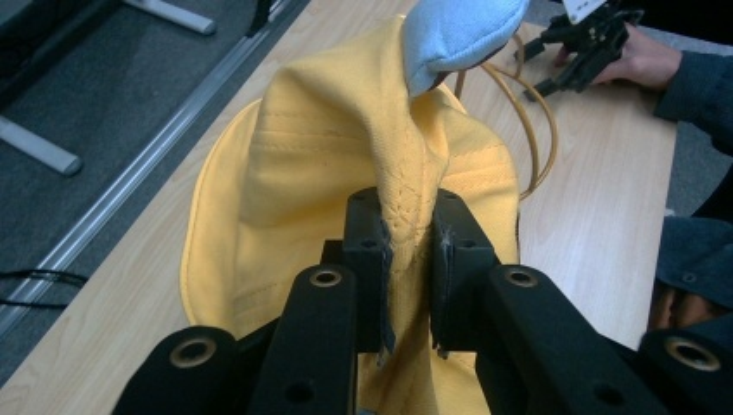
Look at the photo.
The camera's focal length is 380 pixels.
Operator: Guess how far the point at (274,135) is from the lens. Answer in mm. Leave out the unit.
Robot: 144
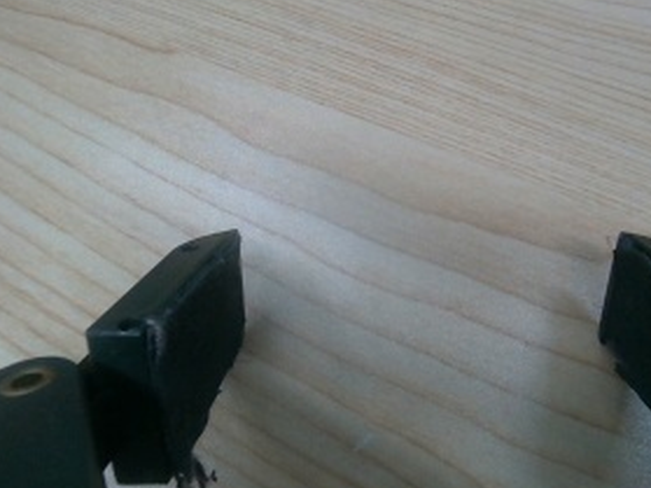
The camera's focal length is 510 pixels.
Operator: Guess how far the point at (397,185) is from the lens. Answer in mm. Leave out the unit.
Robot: 125
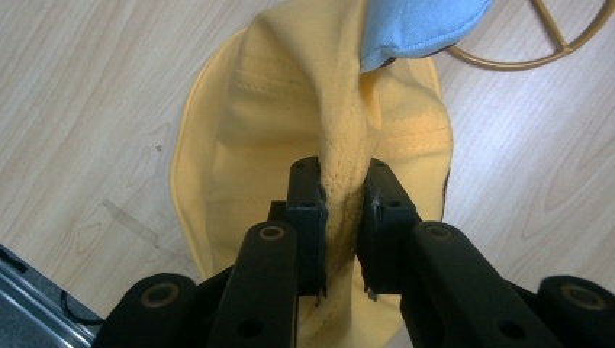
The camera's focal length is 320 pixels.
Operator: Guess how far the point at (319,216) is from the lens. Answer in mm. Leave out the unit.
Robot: 80
